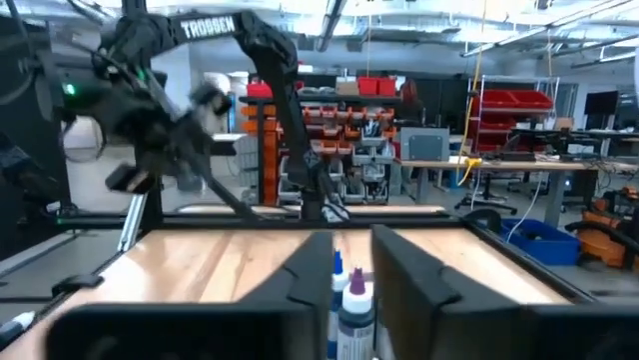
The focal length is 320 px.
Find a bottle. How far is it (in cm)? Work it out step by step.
Location: (355, 324)
Edges: (338, 314), (373, 314)
Span in the image = 373 - 338 = 35 px
True span ≈ 3.2 cm
Depth = focal length × true span / span in the image = 320 × 3.2 / 35 = 29.3 cm
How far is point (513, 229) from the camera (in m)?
2.422
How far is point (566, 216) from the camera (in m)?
2.951
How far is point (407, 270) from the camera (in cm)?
7.1
